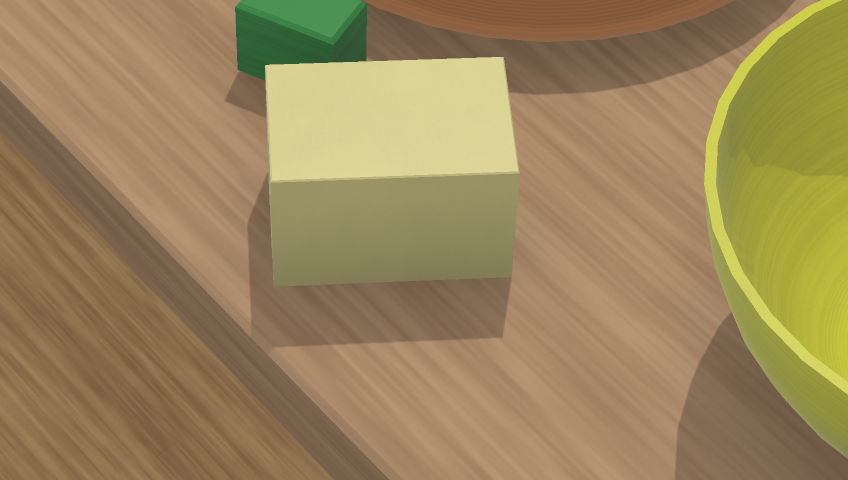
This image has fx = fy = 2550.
Operator: Please tell me the depth of point (286, 160) as seen from the camera.
A. 1298mm
B. 690mm
Robot: B. 690mm
Operator: In terms of distance from the camera, does point (306, 469) exceed the block at (391, 171)?
A. No
B. Yes
Robot: B. Yes
Operator: What's the spatial distance between the block at (391, 171) and point (475, 138)?
A. 7mm
B. 26mm
C. 14mm
D. 4mm
Robot: B. 26mm
Operator: Based on this photo, what's the distance between point (306, 469) and point (292, 294)?
A. 645mm
B. 1013mm
Robot: B. 1013mm
Operator: Range to point (738, 169)?
A. 1368mm
B. 685mm
C. 2733mm
Robot: B. 685mm
